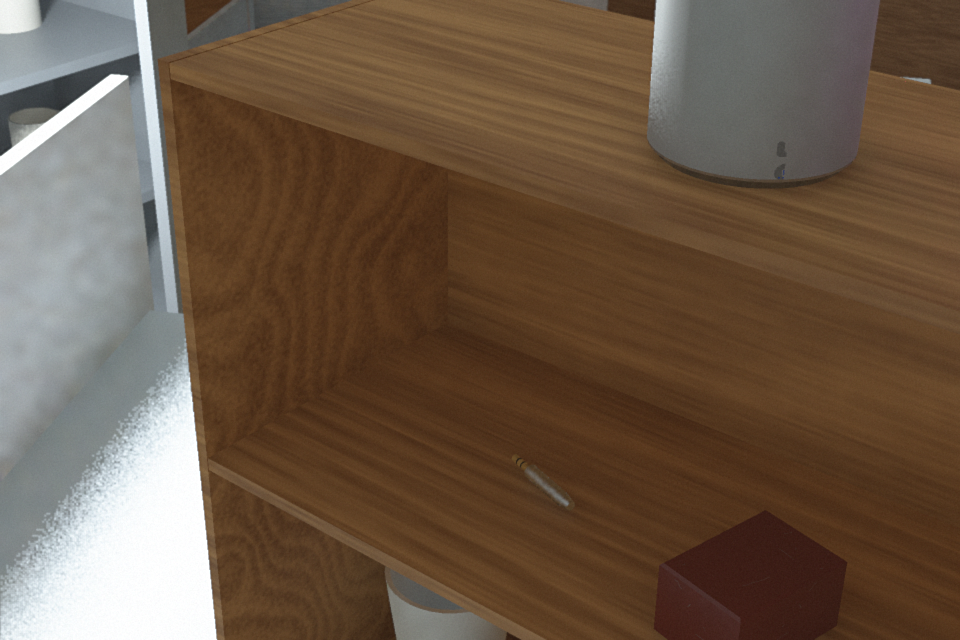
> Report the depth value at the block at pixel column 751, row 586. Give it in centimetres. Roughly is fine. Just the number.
55
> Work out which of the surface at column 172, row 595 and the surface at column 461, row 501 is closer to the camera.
surface at column 461, row 501
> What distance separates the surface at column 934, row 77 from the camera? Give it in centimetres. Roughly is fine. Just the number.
458
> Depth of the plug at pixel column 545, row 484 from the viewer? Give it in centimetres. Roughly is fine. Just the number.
66
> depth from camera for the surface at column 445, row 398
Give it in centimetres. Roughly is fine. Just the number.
73
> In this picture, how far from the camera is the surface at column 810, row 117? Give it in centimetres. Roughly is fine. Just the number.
46
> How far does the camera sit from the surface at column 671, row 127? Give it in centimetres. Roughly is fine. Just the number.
48
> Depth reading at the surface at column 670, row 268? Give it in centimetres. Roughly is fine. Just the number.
69
